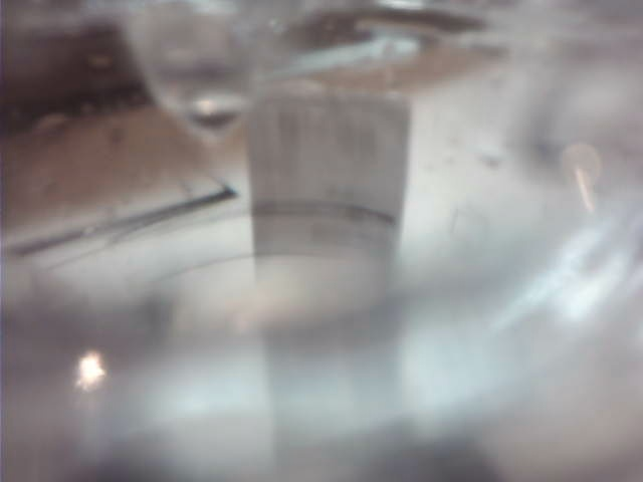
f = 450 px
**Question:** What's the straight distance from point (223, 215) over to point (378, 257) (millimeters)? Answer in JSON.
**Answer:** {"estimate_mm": 76}

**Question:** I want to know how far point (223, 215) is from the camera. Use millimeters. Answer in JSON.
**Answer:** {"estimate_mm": 214}

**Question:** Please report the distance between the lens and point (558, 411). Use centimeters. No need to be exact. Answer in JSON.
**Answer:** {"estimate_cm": 14}

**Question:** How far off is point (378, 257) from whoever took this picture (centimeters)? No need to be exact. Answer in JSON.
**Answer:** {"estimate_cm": 20}

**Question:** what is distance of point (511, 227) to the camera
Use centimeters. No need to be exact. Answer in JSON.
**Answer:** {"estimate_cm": 21}

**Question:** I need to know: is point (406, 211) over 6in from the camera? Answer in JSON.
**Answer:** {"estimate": true}

